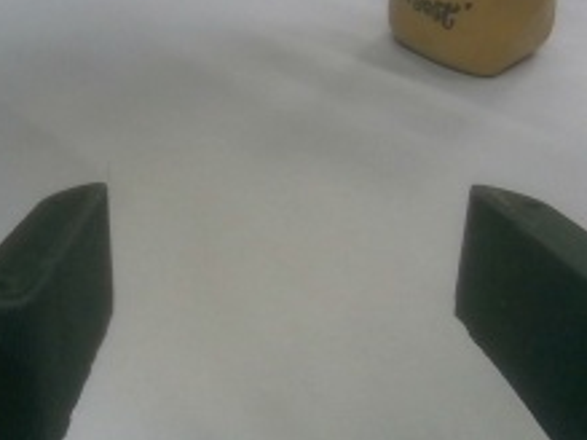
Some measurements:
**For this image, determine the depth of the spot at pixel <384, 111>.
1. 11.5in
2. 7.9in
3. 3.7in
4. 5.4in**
1

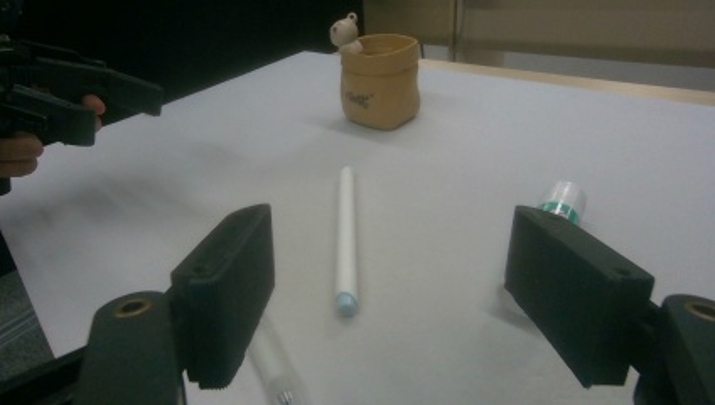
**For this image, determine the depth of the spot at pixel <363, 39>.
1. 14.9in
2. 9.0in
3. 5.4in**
1

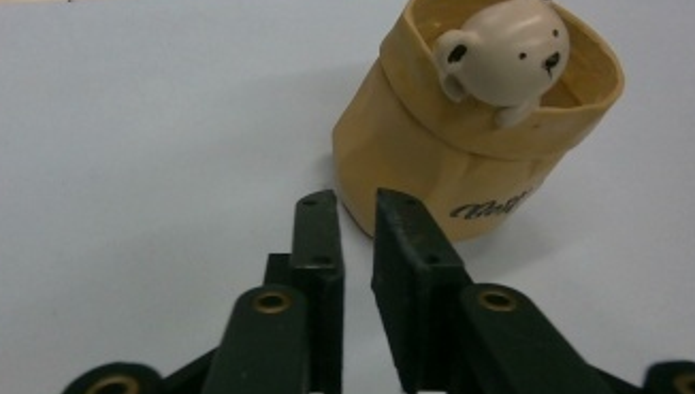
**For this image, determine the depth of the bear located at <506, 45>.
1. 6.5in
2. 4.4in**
2

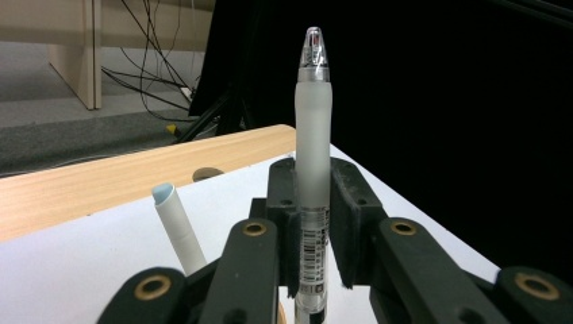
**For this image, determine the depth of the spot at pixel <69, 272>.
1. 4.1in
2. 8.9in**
2

